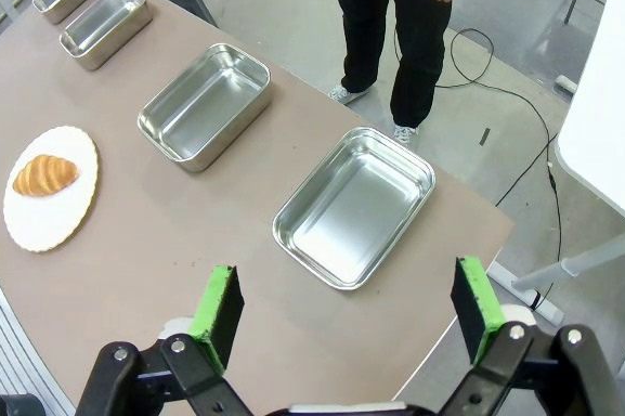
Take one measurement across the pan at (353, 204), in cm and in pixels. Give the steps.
True size ≈ 13.0 cm
Edge pixels: (311, 172), (398, 240)
Apparent size = √((398 − 311)² + (240 − 172)²) = 110 px
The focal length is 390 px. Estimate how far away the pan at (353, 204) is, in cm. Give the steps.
Depth = focal length × true size / apparent size = 390 × 13.0 / 110 = 46.1 cm
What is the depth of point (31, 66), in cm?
67.4
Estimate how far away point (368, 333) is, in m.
0.431
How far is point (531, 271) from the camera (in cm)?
128.2
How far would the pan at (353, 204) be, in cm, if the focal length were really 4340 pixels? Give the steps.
Depth = focal length × true size / apparent size = 4340 × 13.0 / 110 = 512.9 cm
